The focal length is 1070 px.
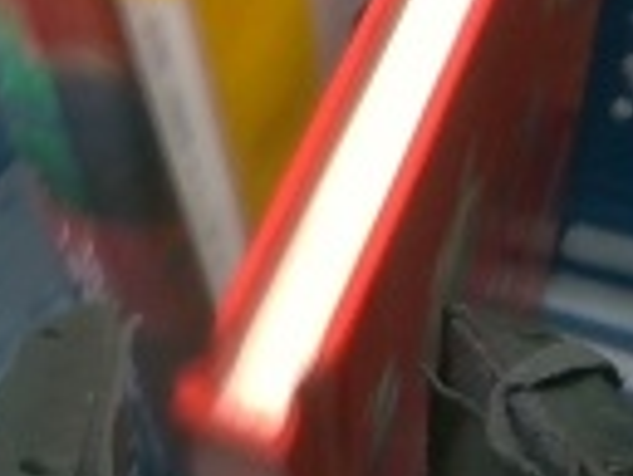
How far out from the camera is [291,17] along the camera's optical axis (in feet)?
0.76

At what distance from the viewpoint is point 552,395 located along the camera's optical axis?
0.09 metres

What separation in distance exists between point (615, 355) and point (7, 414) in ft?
1.07

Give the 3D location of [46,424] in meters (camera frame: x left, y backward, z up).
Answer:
(0.021, -0.079, -0.014)

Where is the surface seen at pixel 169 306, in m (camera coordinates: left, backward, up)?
(0.037, -0.265, -0.017)

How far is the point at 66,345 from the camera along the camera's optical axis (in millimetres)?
92

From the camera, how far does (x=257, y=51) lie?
0.734ft

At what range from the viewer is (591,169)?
0.40 metres

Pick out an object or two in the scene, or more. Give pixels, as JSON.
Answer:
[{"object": "red book", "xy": [375, 463]}]

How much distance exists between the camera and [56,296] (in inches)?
14.21

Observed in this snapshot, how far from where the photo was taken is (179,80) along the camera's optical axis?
0.692 ft

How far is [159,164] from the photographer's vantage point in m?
0.24
